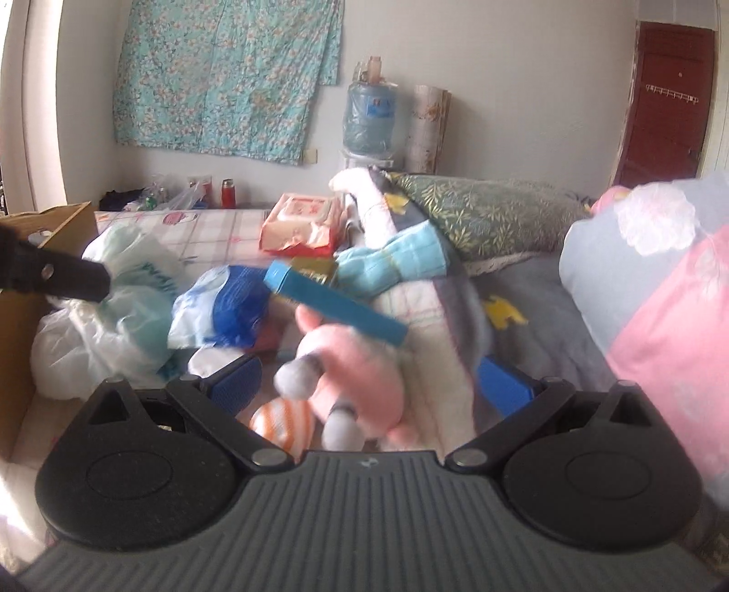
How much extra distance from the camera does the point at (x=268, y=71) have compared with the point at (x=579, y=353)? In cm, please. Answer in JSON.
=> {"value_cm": 139.6}
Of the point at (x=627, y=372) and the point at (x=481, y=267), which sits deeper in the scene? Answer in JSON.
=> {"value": "point at (x=481, y=267)"}
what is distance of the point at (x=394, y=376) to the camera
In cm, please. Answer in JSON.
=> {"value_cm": 25.9}
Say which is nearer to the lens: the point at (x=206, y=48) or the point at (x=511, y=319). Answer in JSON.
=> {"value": "point at (x=511, y=319)"}
